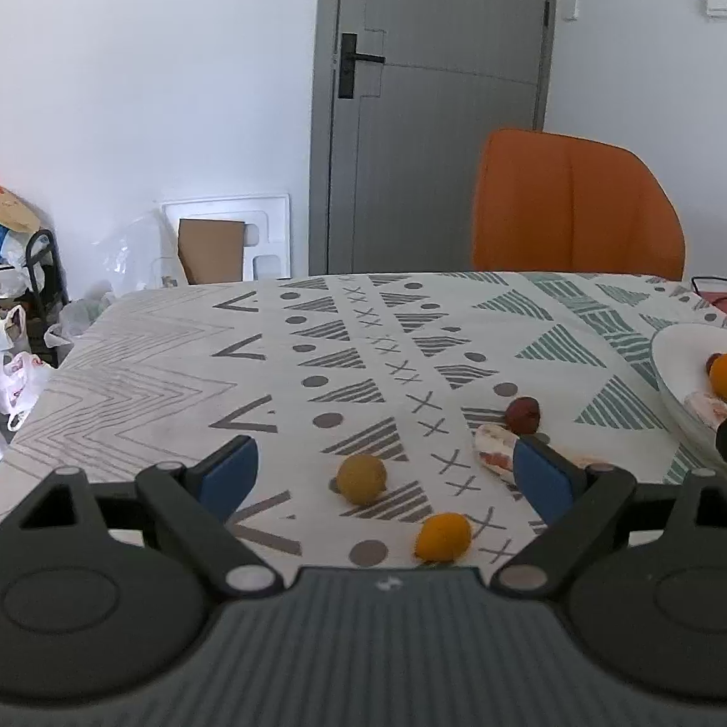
what is distance of the grey door at (x=431, y=90) to the camera
(Unit: centimeters)
=> 149.1 cm.
what is distance of the small orange at (x=443, y=537) to the camera
(Unit: centimeters)
=> 19.9 cm.
what is distance of the orange chair at (x=574, y=215) to the camera
(Unit: centimeters)
=> 80.0 cm.
what is distance of the yellow-brown fruit at (x=362, y=477) to the camera
(Unit: centimeters)
=> 22.8 cm.
Ignore everything else; how wide is the yellow-brown fruit at (x=362, y=477) (centimeters)?
=> Somewhere near 2.7 cm.
how far the small orange at (x=443, y=537) from the grey door at (x=431, y=90)
(Unit: centimeters)
=> approx 161.0 cm
